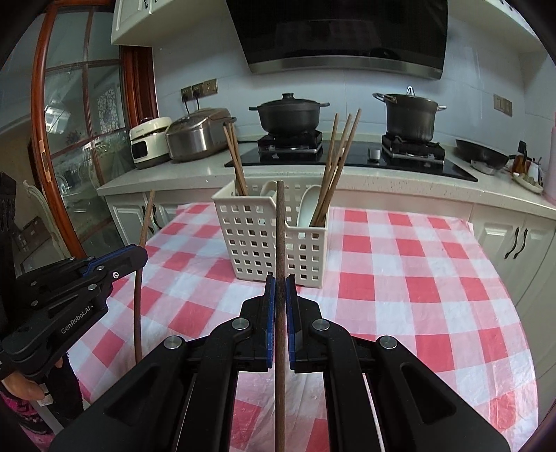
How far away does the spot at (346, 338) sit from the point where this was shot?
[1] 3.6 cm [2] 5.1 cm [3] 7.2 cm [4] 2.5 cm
3
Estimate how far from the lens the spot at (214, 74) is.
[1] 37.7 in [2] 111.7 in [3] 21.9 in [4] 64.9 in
1
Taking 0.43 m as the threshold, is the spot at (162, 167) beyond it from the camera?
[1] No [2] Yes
2
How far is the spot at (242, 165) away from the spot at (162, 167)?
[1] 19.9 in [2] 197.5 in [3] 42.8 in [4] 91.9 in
1
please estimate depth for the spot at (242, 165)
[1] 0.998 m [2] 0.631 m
2
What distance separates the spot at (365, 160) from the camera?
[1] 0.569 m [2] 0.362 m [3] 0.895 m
1
